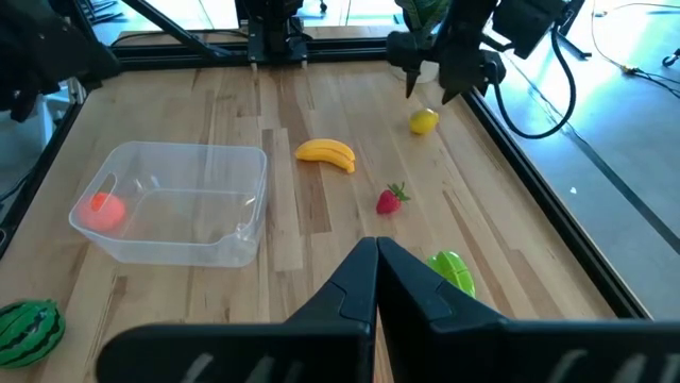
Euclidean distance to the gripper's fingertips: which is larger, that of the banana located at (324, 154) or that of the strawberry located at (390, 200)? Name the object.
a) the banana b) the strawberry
a) the banana
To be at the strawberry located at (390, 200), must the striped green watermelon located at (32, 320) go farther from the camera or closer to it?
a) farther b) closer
a) farther
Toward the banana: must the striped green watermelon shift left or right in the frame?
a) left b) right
b) right
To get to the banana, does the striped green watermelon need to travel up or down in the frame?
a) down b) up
b) up
